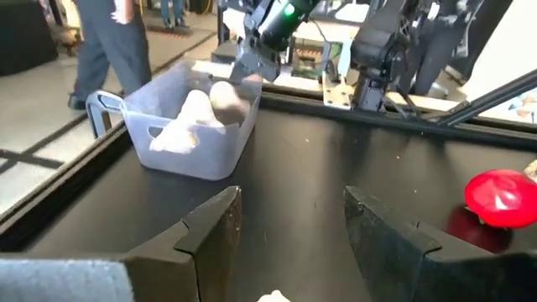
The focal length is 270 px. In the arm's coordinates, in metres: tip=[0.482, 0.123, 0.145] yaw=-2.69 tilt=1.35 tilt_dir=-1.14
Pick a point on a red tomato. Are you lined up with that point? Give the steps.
Red tomato: pixel (500, 192)
Spot straight below the gripper: below the image
Offset right in the image ≈ 0.245 m
Offset up in the image ≈ 0.139 m
Image right, in the arm's axes = (cos(yaw), sin(yaw)) = (cos(-2.69), sin(-2.69)) = (-0.900, -0.436)
Image up, in the arm's axes = (-sin(yaw), cos(yaw)) = (0.436, -0.900)
Move = offset right * image right + offset up * image up = 0.245 * (-0.900, -0.436) + 0.139 * (0.436, -0.900) = (-0.160, -0.232) m
Goal = tip + move = (0.482, 0.123) + (-0.160, -0.232) = (0.322, -0.109) m
Length of the move = sqrt((-0.160)^2 + (-0.232)^2) = 0.282 m
Lined up (within 0.02 m)? 0.282 >= 0.02, so no
